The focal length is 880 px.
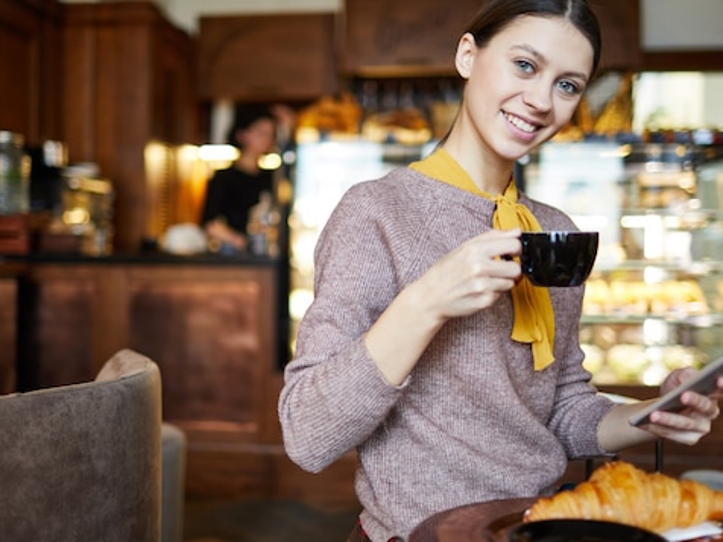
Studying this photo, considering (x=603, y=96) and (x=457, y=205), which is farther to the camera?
(x=603, y=96)

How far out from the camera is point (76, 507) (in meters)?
1.14

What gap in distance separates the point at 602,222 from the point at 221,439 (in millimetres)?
1961

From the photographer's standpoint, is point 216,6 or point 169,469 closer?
point 169,469

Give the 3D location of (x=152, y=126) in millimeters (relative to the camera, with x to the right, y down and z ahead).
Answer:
(-1327, -917, 5576)

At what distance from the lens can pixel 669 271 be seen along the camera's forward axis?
4.09 m

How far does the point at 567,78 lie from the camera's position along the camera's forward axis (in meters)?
1.22

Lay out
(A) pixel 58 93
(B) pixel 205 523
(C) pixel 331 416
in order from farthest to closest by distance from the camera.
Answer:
(A) pixel 58 93
(B) pixel 205 523
(C) pixel 331 416

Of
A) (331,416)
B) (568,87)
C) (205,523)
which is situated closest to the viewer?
(331,416)

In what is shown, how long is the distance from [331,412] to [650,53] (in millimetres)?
5727

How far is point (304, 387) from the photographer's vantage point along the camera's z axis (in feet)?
3.43

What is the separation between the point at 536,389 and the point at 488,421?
130mm

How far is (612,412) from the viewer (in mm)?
1327

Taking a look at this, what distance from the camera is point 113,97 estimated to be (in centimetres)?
549

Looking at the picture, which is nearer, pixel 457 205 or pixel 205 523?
pixel 457 205

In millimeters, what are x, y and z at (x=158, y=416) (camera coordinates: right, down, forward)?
(-304, 218, 1319)

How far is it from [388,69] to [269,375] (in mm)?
2692

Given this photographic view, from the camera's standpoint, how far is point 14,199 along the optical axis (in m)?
4.21

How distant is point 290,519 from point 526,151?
252 centimetres

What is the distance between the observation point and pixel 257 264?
12.5 ft

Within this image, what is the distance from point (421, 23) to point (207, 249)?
2.16 metres

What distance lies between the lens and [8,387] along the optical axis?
3671 millimetres

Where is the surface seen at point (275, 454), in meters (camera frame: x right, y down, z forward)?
(-0.37, 0.79, 3.79)
